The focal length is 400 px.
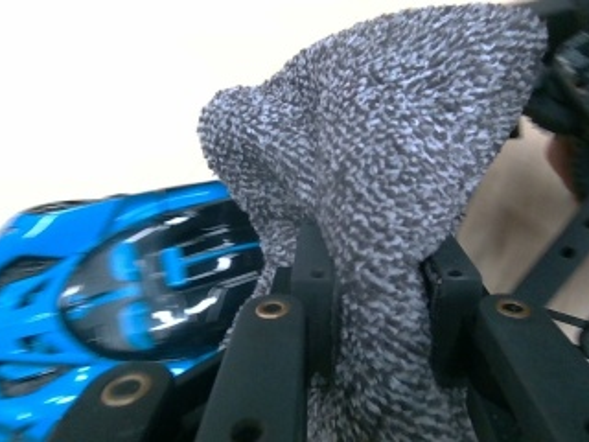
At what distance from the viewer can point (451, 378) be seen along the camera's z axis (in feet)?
0.23

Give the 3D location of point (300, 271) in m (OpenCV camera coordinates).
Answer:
(0.001, 0.010, 0.077)

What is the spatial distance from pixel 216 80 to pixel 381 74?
0.13 meters

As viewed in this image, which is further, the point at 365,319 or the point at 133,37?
the point at 133,37

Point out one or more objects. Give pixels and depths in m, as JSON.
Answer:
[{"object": "grey knitted cloth", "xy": [383, 166], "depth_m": 0.075}, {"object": "blue toy car", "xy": [98, 284], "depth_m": 0.118}]

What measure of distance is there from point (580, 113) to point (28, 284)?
16.3 cm

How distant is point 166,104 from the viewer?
0.587 ft

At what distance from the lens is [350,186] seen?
0.254 feet

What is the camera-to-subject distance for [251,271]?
0.360ft

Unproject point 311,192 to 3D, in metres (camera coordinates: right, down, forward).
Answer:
(0.004, -0.006, 0.090)

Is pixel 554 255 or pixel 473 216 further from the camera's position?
pixel 473 216

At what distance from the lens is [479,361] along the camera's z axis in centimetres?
6.4

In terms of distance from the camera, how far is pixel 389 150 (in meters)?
0.07

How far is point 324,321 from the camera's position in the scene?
0.07 meters

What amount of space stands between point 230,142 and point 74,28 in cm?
14.0

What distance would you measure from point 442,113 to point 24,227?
11.8 centimetres

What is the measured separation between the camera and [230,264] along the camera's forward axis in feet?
0.38
